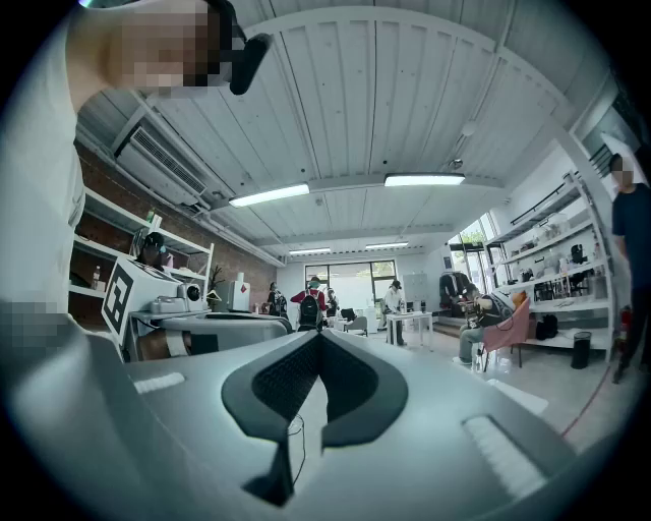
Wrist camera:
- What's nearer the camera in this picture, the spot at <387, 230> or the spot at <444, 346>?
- Should be the spot at <444, 346>.
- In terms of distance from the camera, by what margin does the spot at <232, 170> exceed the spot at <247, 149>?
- 0.3 metres behind.
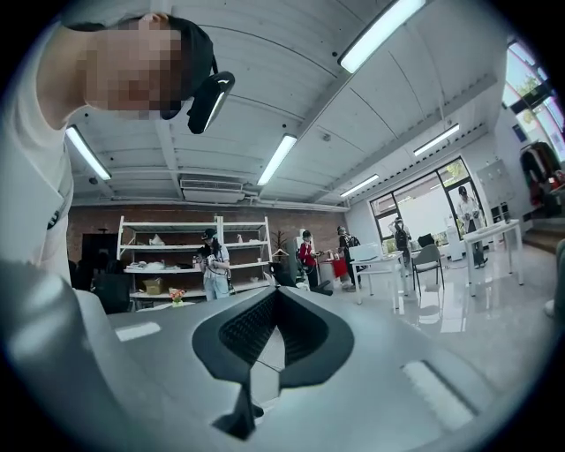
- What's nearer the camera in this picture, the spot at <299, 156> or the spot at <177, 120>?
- Should be the spot at <177, 120>.
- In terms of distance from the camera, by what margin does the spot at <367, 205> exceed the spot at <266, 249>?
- 1.3 metres behind.
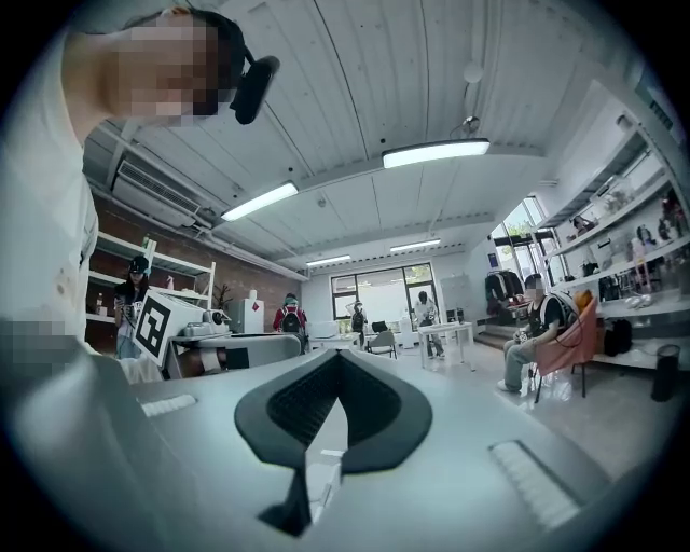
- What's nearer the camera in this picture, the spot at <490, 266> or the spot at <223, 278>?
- Should be the spot at <223, 278>.
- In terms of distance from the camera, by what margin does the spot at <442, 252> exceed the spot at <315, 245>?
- 0.7 metres behind.
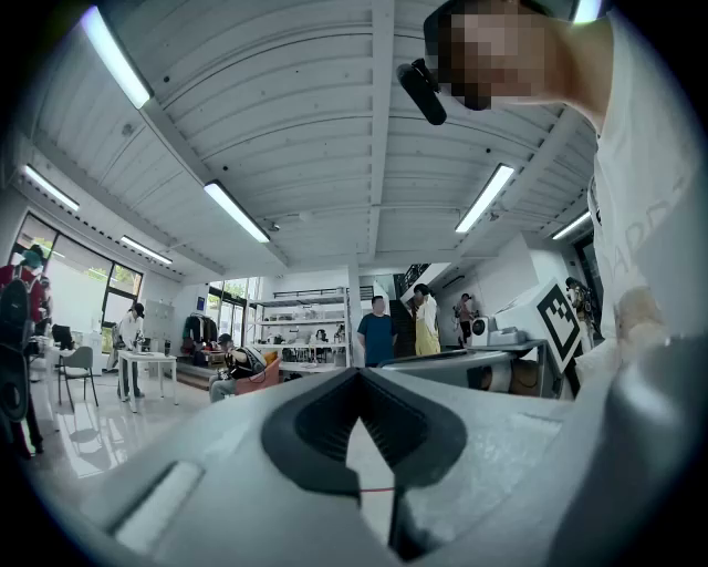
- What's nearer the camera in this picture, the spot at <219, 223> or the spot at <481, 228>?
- Should be the spot at <219, 223>.
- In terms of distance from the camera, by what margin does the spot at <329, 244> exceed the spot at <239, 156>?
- 1.9 metres behind.
